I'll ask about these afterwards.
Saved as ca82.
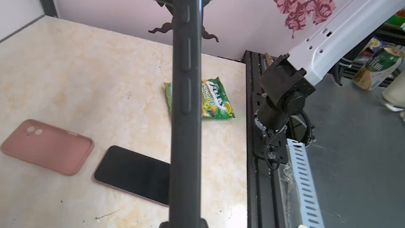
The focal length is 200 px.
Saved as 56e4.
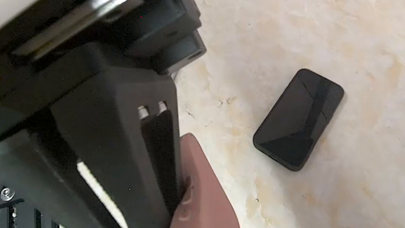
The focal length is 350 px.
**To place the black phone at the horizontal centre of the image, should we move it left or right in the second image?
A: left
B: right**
A

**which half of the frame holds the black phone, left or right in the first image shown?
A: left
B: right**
A

